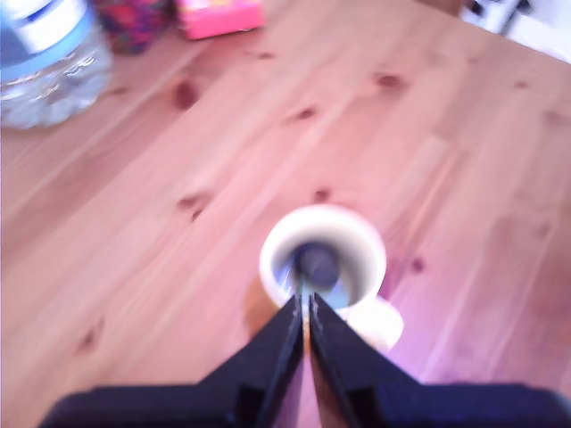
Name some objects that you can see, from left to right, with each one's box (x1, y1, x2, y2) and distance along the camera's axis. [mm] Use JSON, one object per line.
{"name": "clear plastic bottle", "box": [0, 0, 112, 129], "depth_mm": 362}
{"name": "dark multicolored package", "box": [92, 0, 172, 54], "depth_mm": 433}
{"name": "pink box", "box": [177, 0, 263, 39], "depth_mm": 454}
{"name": "white mug", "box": [259, 205, 403, 350], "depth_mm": 286}
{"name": "dark blue round object", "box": [294, 242, 340, 287], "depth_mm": 311}

